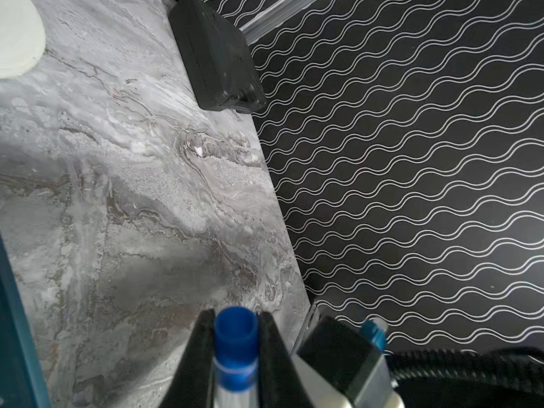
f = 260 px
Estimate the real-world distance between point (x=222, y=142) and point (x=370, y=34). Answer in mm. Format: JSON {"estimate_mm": 435}
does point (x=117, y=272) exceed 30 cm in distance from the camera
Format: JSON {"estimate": false}
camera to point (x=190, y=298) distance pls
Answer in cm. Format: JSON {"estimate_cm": 33.0}
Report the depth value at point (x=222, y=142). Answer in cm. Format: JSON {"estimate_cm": 50.9}
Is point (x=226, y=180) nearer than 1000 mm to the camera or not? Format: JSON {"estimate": true}
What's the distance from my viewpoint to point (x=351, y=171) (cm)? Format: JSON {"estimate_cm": 67.4}
